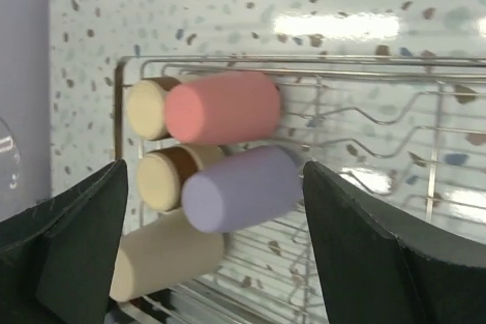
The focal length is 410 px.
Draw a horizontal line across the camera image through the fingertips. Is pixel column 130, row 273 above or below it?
below
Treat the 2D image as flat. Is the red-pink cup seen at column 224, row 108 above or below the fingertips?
above
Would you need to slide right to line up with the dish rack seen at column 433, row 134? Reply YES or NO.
YES
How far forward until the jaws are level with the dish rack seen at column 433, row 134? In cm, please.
14.0 centimeters
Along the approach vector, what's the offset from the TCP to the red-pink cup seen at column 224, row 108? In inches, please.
6.4 inches
